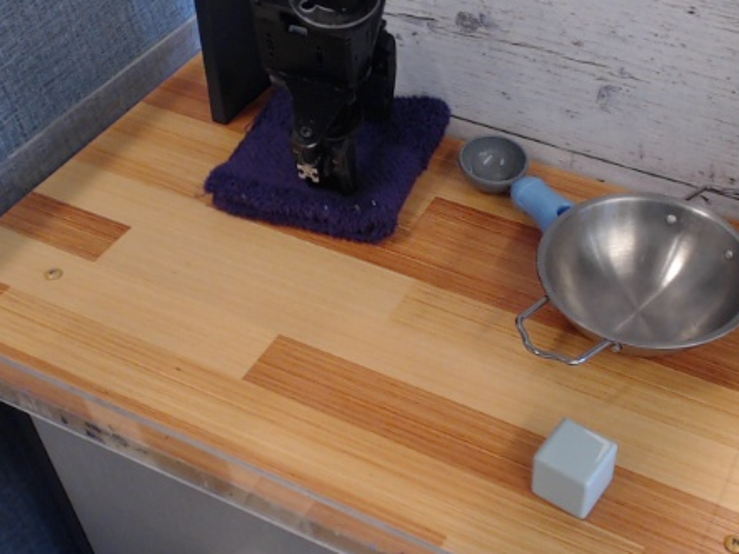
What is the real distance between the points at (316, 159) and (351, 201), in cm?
4.3
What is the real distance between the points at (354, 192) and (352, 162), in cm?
2.3
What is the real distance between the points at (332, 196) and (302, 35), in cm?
8.9
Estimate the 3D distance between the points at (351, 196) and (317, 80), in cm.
5.9
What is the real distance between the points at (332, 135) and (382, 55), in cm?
6.5
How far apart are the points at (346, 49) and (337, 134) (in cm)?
4.6
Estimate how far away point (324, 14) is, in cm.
43.8
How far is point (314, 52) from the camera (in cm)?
46.1
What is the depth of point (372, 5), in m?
0.44
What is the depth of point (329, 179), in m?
0.49
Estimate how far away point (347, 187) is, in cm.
49.3
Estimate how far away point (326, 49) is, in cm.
45.7
